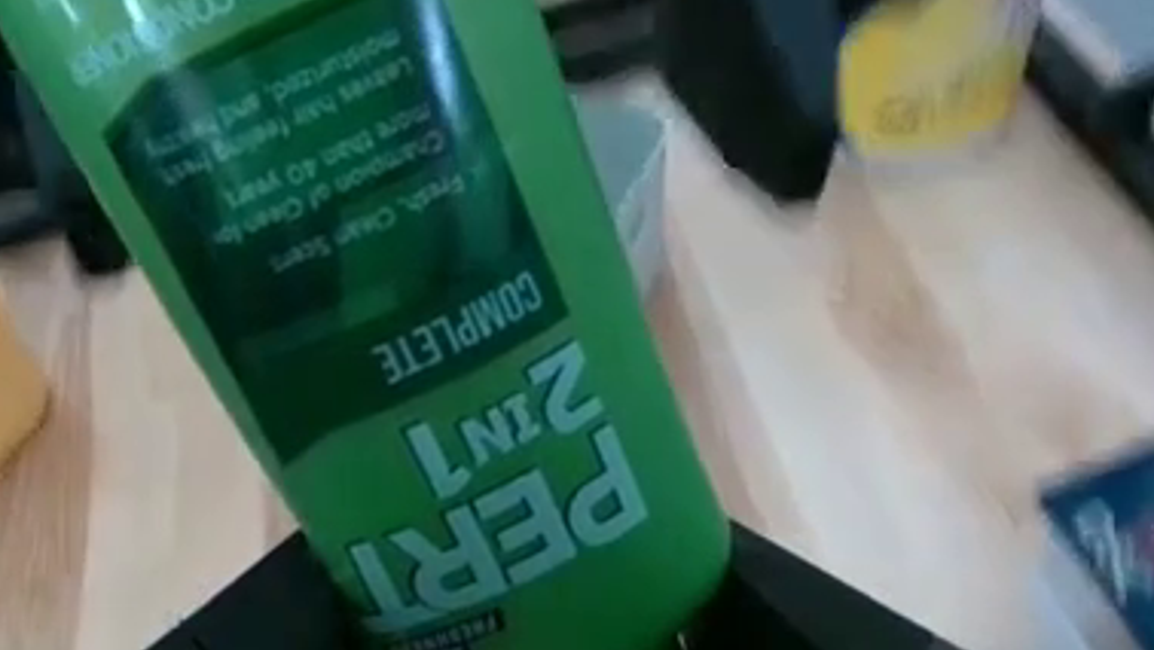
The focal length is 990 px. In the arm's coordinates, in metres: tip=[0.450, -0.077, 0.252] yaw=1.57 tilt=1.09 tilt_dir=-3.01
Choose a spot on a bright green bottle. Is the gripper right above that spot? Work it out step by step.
Bright green bottle: at (373, 285)
Going straight down, the gripper lands at: (527, 549)
Error right in the picture ≈ -0.004 m
Error up in the picture ≈ -0.004 m
Picture right, in the arm's axes = (cos(yaw), sin(yaw)) = (cos(1.57), sin(1.57)) = (0.001, 1.000)
Picture up, in the arm's axes = (-sin(yaw), cos(yaw)) = (-1.000, 0.001)
Move = error right × picture right + error up × picture up = -0.004 × (0.001, 1.000) + (-0.004) × (-1.000, 0.001) = (0.004, -0.004) m
New position = tip + move = (0.450, -0.077) + (0.004, -0.004) = (0.454, -0.081) m
Length of the move = √(0.004² + (-0.004)²) = 0.006 m
Lined up (within 0.02 m)? 0.006 < 0.02, so yes
